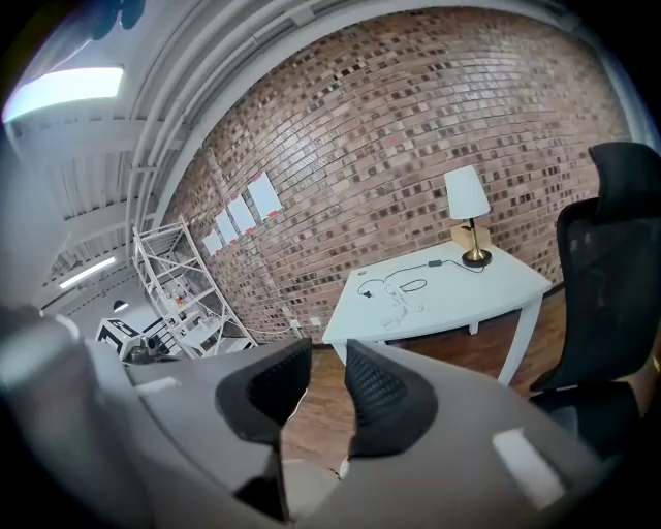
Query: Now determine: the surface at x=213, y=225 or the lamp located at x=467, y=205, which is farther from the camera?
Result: the surface at x=213, y=225
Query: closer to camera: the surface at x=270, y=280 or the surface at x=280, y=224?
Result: the surface at x=280, y=224
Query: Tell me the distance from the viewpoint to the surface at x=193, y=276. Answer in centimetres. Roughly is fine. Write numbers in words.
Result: one hundred eighty-five centimetres
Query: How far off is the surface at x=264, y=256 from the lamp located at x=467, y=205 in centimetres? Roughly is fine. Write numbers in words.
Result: one hundred thirty-three centimetres
